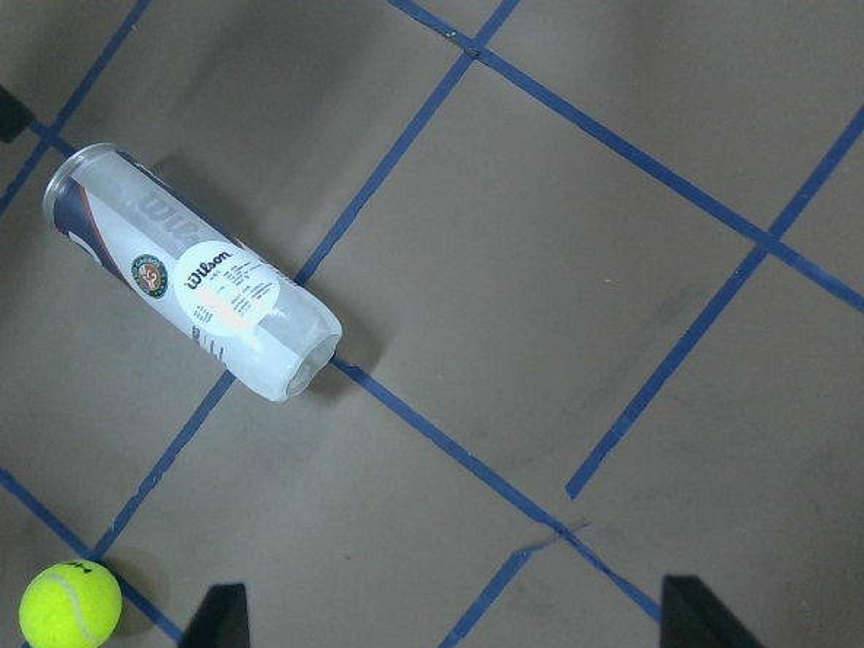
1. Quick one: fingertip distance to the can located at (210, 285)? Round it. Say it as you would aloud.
Thirty-two centimetres.
